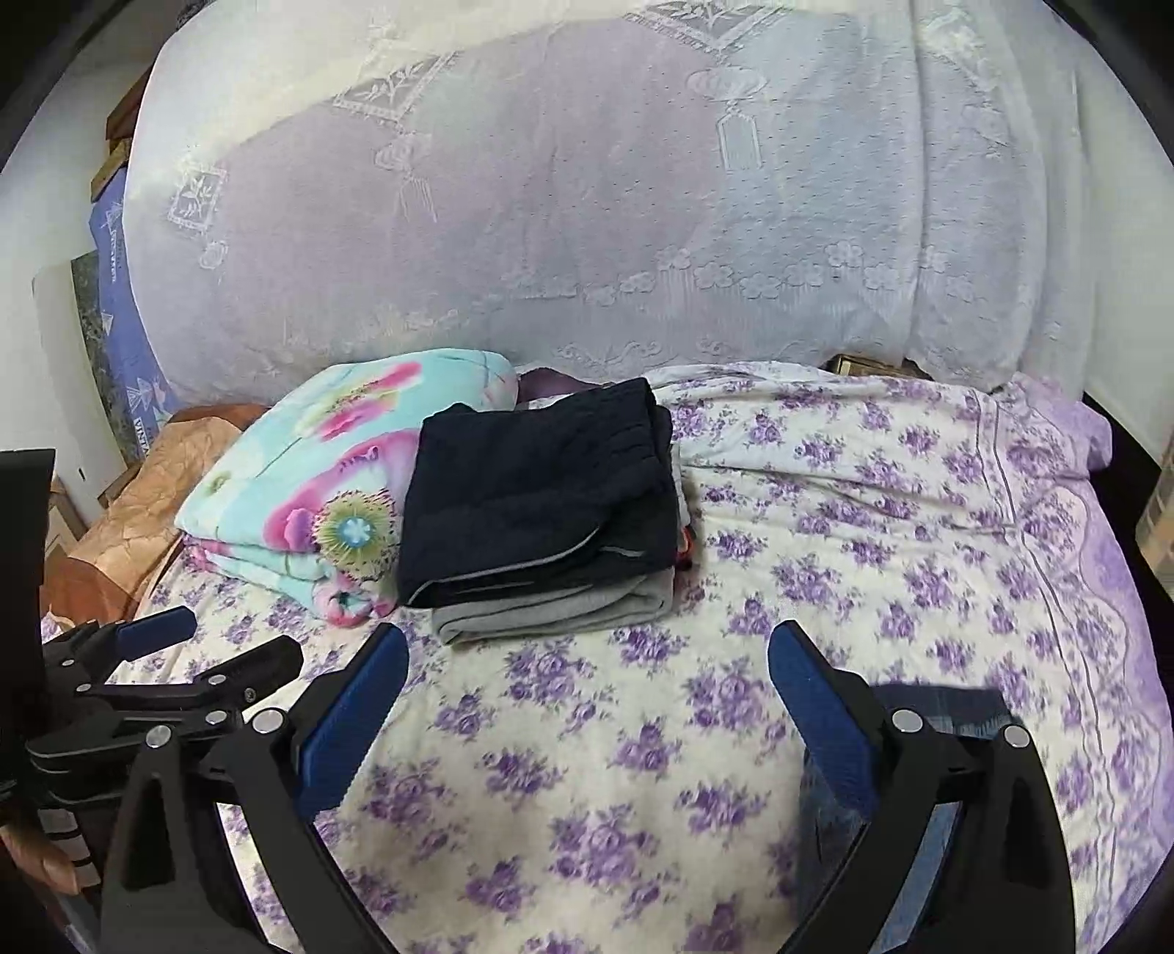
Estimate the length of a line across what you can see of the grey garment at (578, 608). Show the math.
True size: about 23.2 cm
Opposite edges: (434, 633), (672, 593)
Apparent size = sqrt((672 - 434)^2 + (633 - 593)^2) = 241 px
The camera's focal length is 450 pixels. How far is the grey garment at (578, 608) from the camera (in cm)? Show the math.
Distance from the camera = focal length * true size / apparent size = 450 * 23.2 / 241 = 43.3 cm
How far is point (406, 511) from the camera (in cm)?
43.4
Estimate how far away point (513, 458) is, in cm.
41.3
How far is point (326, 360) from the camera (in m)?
0.721
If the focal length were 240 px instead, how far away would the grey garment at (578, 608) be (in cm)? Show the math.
Distance from the camera = focal length * true size / apparent size = 240 * 23.2 / 241 = 23.1 cm
